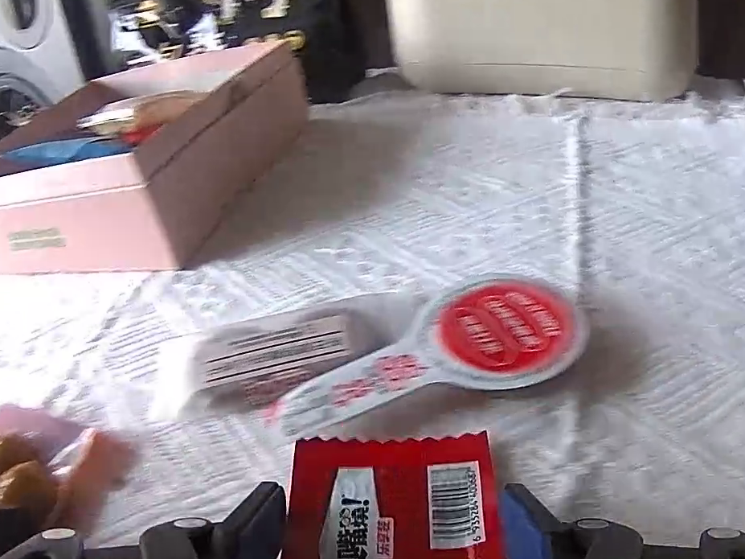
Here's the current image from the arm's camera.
Which of the image's two halves, left or right, should you print if you want the part of the washing machine @ 9,32 in the print? Format: JSON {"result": "left"}
For the slowest grab of the washing machine @ 9,32, should the gripper parked at the right or left edge of the picture be used? Format: JSON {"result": "right"}
The pink box @ 138,210 lands on which side, right or left, if the image is flipped top-to-bottom? Format: JSON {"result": "left"}
